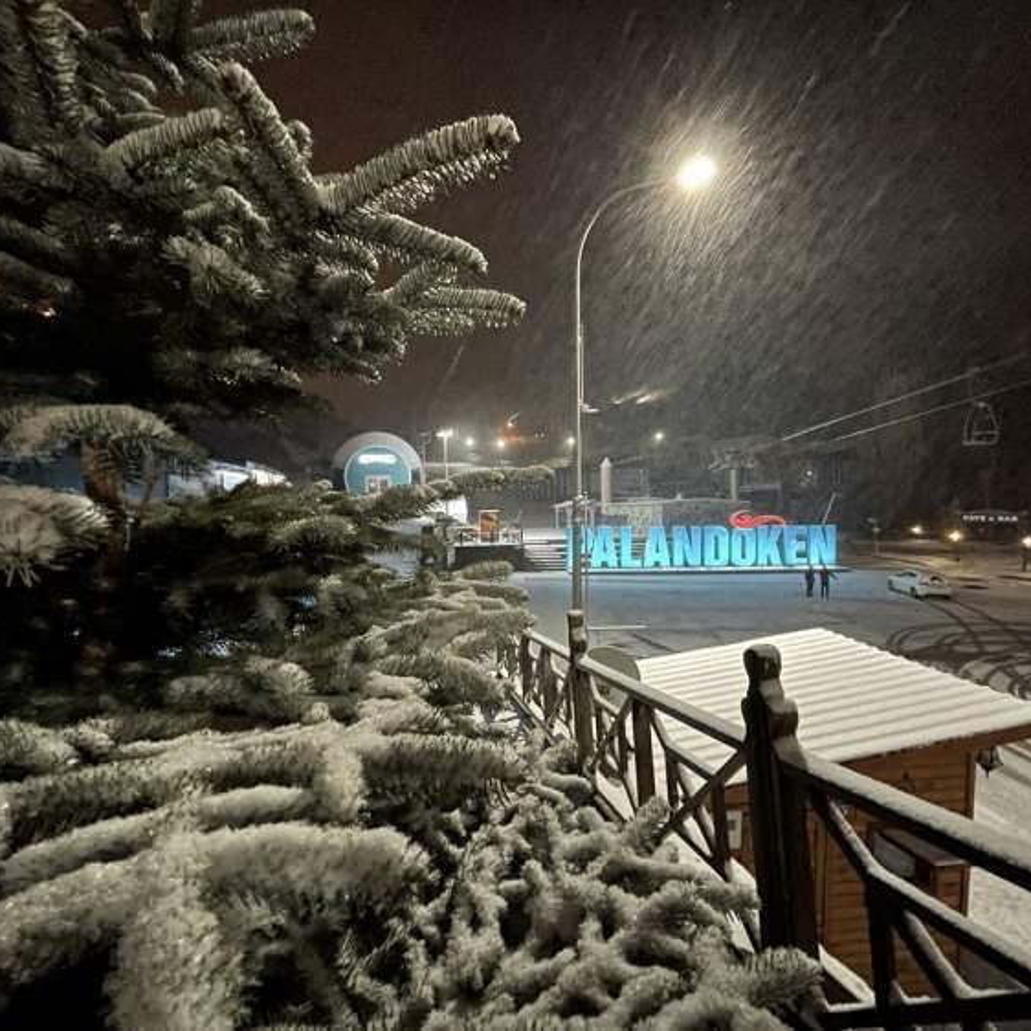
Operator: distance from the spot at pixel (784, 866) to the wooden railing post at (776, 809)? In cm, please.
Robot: About 19.0 centimetres.
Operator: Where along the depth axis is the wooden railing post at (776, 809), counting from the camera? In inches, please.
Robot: Around 90.0 inches.
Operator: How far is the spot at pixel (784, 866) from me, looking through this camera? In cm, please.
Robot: Close to 226.7 centimetres.
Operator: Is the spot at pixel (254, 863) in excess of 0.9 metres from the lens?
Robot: yep
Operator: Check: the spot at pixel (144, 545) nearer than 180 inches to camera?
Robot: yep
